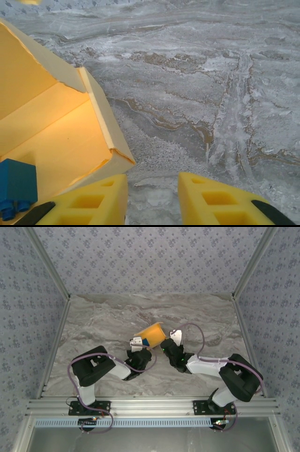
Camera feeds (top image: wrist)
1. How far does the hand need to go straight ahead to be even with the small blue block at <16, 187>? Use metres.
The small blue block at <16, 187>: 0.048m.
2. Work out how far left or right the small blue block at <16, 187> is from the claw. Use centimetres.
It comes to 11.9cm left.
